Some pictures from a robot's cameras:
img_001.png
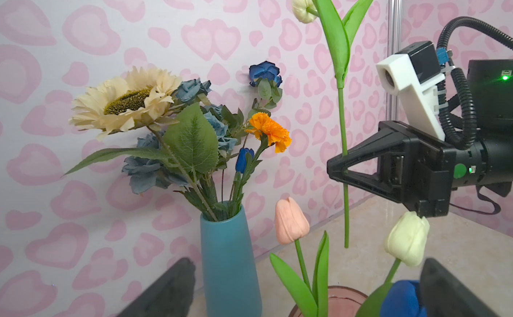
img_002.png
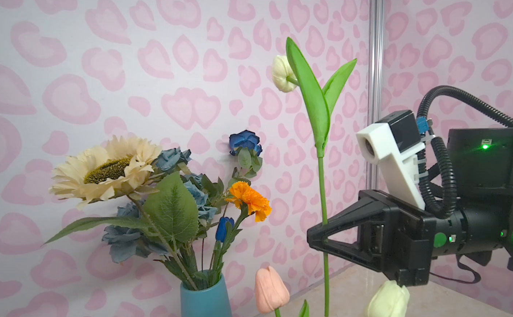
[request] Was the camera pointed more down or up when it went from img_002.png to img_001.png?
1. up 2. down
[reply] 2
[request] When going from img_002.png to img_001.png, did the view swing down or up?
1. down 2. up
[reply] 1
